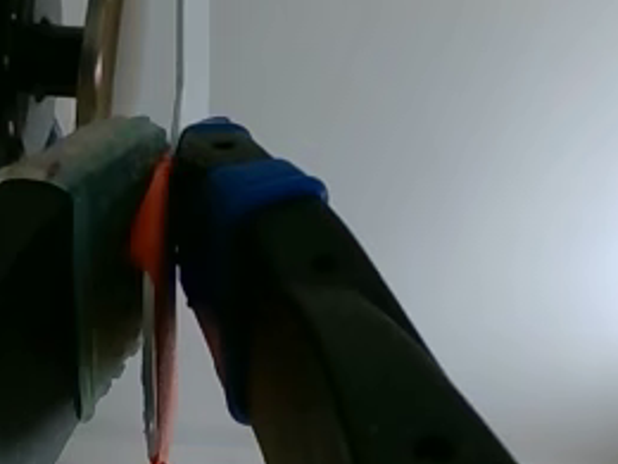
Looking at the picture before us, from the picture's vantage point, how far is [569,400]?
2.446 metres

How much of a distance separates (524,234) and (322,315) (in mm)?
1736

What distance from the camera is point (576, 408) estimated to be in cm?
247.4

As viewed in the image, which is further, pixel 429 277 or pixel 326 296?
pixel 429 277

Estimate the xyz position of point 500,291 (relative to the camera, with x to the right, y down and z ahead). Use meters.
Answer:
(0.391, 0.118, 1.961)

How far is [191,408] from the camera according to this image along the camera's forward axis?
8.351 feet

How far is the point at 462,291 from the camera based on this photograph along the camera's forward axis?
1961mm

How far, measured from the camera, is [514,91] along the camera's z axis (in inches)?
56.06

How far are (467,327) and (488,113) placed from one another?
2.468 feet

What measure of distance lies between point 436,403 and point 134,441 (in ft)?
8.981

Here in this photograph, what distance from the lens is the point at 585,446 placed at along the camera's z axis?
2696mm

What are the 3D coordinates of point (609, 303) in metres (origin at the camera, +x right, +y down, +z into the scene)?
(0.627, 0.145, 2.006)

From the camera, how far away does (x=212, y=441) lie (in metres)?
2.706

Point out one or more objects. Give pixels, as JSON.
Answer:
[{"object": "metal cap", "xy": [115, 32]}]

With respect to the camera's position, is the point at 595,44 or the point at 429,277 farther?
the point at 429,277

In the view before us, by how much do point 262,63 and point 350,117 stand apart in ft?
0.610

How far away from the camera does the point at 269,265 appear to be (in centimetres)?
9.3
